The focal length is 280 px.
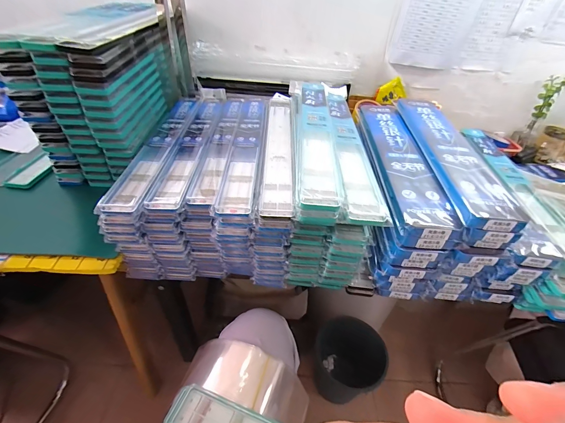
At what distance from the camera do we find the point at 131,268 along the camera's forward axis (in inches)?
21.34

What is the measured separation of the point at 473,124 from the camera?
941 millimetres

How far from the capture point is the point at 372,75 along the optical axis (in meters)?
0.89

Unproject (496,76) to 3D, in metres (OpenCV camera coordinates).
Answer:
(0.657, -0.414, 0.869)

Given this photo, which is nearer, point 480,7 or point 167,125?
point 167,125

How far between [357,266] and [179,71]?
2.257 feet

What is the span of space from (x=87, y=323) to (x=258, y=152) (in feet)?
4.65

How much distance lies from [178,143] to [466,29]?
0.85 m

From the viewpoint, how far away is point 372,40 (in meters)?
0.83

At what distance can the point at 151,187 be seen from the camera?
49.2cm

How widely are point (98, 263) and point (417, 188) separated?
0.56m

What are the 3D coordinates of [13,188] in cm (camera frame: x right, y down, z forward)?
(-61.7, -5.4, 65.0)

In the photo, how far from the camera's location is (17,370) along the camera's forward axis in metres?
0.96

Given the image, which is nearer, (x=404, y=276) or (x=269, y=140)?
(x=404, y=276)

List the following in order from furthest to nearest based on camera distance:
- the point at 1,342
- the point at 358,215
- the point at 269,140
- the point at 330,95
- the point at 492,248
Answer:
the point at 1,342, the point at 330,95, the point at 269,140, the point at 492,248, the point at 358,215

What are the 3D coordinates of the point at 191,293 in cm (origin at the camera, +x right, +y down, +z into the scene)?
(-30.3, 27.3, 94.3)

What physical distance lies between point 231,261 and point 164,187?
18.0cm

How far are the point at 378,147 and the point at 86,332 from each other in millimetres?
1637

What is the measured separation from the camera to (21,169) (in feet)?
2.38

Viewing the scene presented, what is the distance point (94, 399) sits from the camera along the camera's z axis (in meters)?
1.02

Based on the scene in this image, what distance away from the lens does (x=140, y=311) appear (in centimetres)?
90.4

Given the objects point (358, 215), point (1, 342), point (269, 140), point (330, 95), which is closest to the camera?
point (358, 215)

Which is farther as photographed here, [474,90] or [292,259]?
[474,90]
